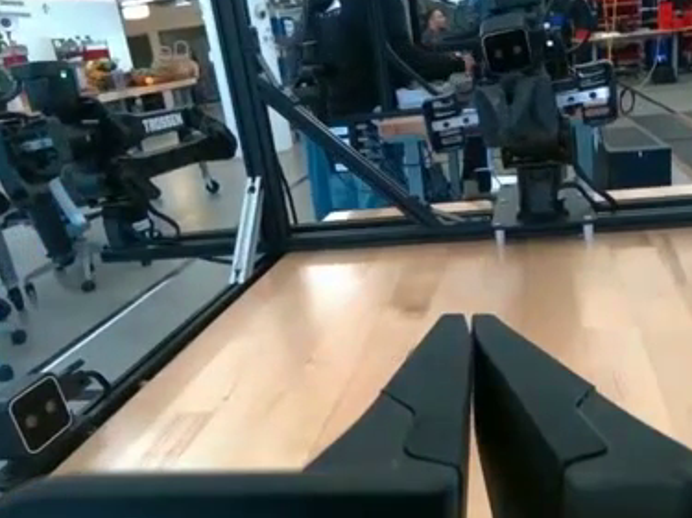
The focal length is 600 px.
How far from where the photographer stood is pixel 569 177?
740 mm

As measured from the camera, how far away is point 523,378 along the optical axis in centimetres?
7.8

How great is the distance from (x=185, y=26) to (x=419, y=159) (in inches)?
133.49

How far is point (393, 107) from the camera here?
7.231 ft

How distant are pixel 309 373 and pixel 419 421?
455mm

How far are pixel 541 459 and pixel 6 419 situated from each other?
45.3 centimetres

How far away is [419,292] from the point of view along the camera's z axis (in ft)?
2.07

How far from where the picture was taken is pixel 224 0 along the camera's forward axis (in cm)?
74.4

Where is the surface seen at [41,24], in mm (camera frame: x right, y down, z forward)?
(-2219, -1730, 4582)

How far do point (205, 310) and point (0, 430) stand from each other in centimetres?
26.1

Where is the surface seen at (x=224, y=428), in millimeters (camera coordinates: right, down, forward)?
(-88, 126, 457)

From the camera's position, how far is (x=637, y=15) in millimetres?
4706

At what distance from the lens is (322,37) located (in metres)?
2.20

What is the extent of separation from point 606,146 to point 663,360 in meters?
2.28

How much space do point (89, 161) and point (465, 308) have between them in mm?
582

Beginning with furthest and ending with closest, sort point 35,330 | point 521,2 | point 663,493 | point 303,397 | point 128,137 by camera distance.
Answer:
point 35,330
point 128,137
point 521,2
point 303,397
point 663,493

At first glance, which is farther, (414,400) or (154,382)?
(154,382)

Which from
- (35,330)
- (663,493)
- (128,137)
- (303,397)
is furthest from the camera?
(35,330)

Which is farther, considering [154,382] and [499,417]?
[154,382]

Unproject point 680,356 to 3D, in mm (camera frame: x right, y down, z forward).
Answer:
(256, 75, 427)

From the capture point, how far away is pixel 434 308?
1.922 ft

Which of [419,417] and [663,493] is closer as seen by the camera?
[663,493]

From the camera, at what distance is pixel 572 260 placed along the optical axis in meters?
0.64
